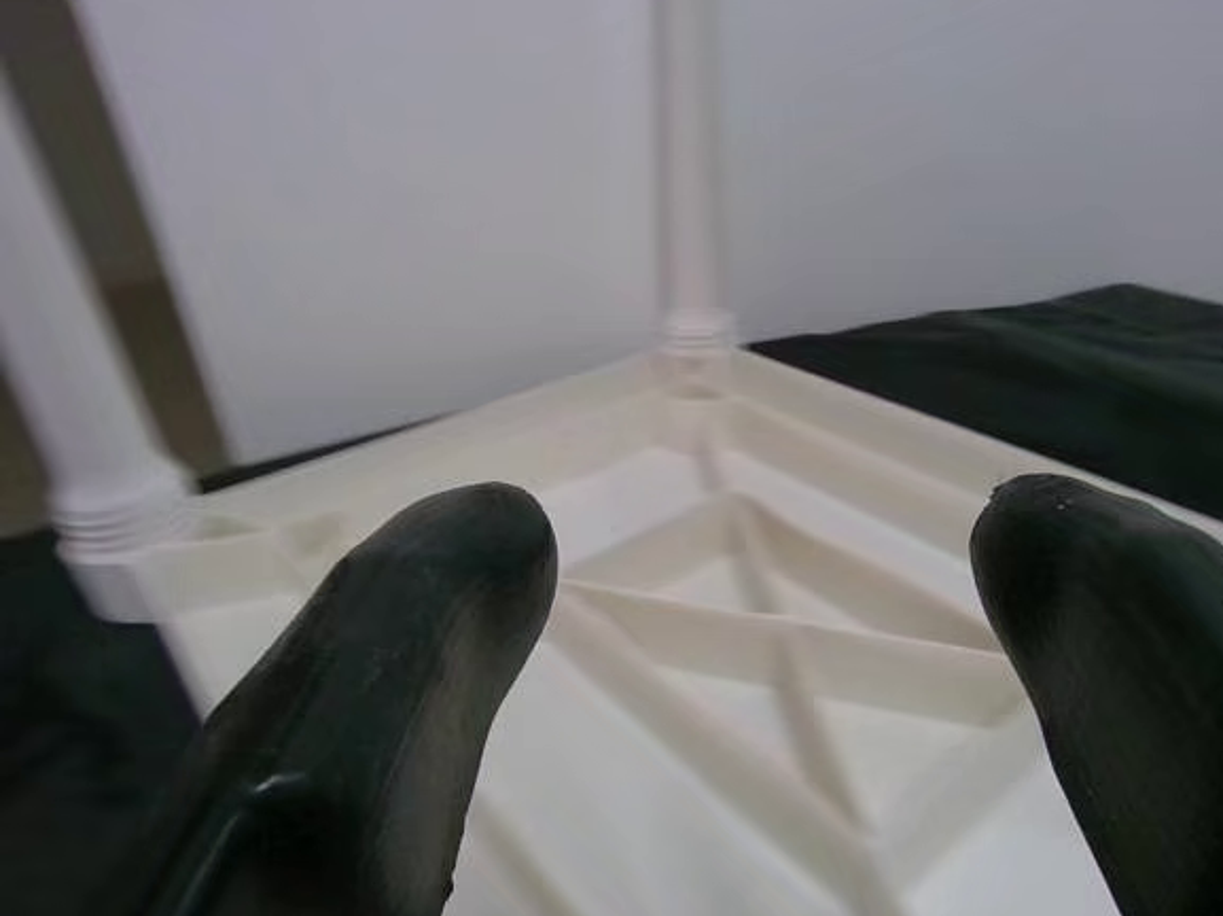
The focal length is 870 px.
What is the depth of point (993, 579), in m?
0.10
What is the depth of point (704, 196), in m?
0.47
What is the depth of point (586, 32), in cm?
43.2
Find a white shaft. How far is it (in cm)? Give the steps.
Pixel: (685, 111)
Opposite edges: (658, 161), (720, 159)
Size in the image = sqrt((720 - 658)^2 + (161 - 159)^2) = 62 px
Actual size: about 3.4 cm
Depth = focal length * actual size / size in the image = 870 * 3.4 / 62 = 47.7 cm
